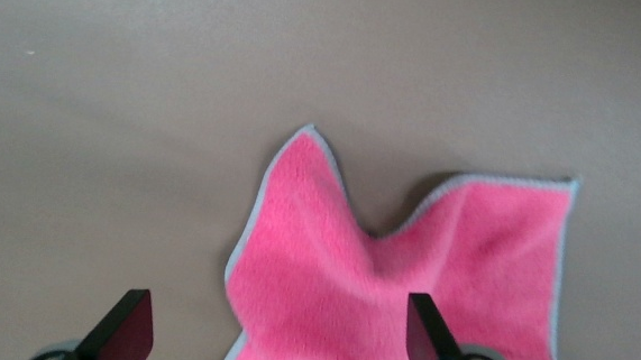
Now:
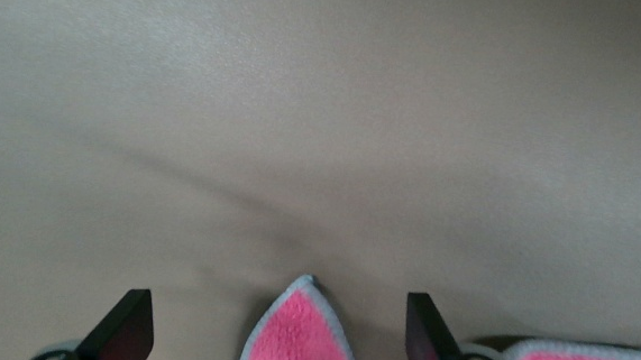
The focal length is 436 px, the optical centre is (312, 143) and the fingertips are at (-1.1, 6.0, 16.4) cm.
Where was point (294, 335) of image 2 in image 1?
[301, 160]
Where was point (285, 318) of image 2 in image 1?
[294, 151]
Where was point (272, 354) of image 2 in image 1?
[284, 177]
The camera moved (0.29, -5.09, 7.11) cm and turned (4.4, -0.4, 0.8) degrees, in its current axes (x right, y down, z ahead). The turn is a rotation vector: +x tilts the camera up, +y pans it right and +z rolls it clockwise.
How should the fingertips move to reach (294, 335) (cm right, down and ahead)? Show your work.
Same point in image 1: (301, 160)
Lens distortion: small
Corrected for the turn = (301, 160) rotated by (-4.4, 0.4, -0.8) degrees = (304, 194)
Disparity in y = 194 − 335 = -141 px
Pixels from centre = 194 − 143 = 51 px
Depth = (focal length × move down − pixels from centre × move ahead) ÷ disparity = (436 × (-5.09) − 51 × 7.11) ÷ (-141) = (-2219.24 − 362.61) ÷ (-141) = -2581.85 ÷ (-141) = 18.3 cm
Right of the camera = (x − centre x) × depth ÷ focal length = (294 − 312) × 18.3 ÷ 436 = -0.8 cm
Down from the camera = (y − centre y) × depth ÷ focal length = (335 − 143) × 18.3 ÷ 436 = 8.1 cm
From the fingertips = (right, down, depth) − fingertips = (-0.8, 8.1, 18.3) − (-1.1, 6.0, 16.4) = (0.3, 2.1, 1.9) cm
Would the fingertips close on that exact spot? no
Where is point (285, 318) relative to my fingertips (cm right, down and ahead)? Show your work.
Same point in image 1: (294, 151)
Lens distortion: small
Corrected for the turn = (294, 151) rotated by (-4.4, 0.4, -0.8) degrees = (297, 185)
Disparity in y = 185 − 318 = -133 px
Pixels from centre = 185 − 143 = 42 px
Depth = (focal length × move down − pixels from centre × move ahead) ÷ disparity = (436 × (-5.09) − 42 × 7.11) ÷ (-133) = (-2219.24 − 298.62) ÷ (-133) = -2517.86 ÷ (-133) = 18.9 cm
Right of the camera = (x − centre x) × depth ÷ focal length = (285 − 312) × 18.9 ÷ 436 = -1.2 cm
Down from the camera = (y − centre y) × depth ÷ focal length = (318 − 143) × 18.9 ÷ 436 = 7.6 cm
From the fingertips = (right, down, depth) − fingertips = (-1.2, 7.6, 18.9) − (-1.1, 6.0, 16.4) = (-0.1, 1.6, 2.5) cm
Would the fingertips close on that exact spot? no
